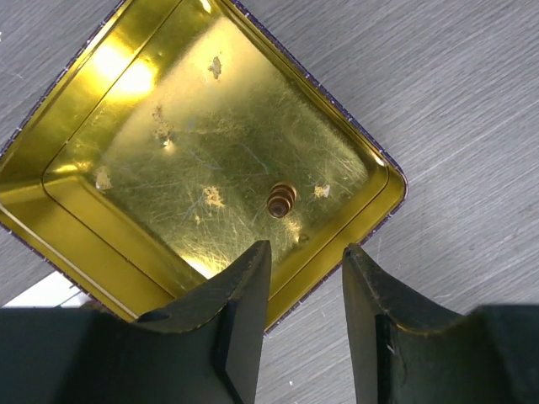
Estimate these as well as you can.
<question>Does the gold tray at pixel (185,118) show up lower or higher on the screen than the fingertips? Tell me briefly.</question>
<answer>In the camera image, the gold tray at pixel (185,118) appears higher than the fingertips.</answer>
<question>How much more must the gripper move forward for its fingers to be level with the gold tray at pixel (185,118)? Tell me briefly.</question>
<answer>Approximately 109 mm.</answer>
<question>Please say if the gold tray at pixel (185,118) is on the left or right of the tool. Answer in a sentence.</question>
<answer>For the gold tray at pixel (185,118), it's left.</answer>
